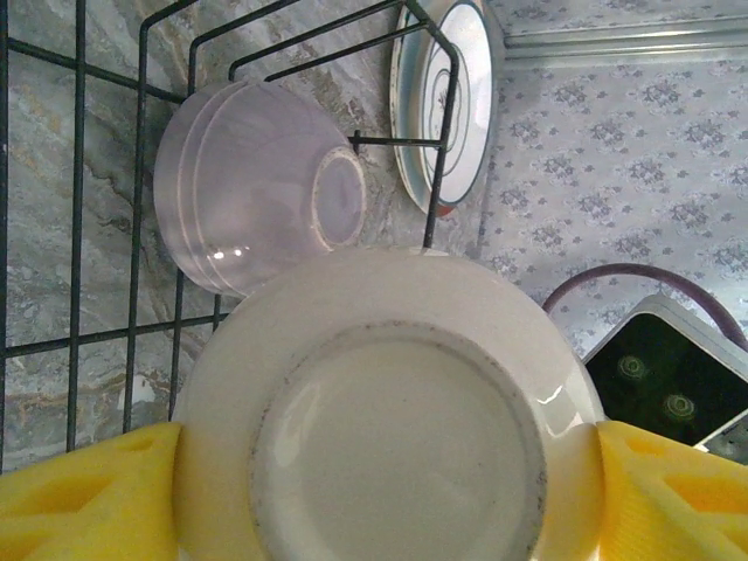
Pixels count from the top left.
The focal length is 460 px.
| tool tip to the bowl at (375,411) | 22 mm |
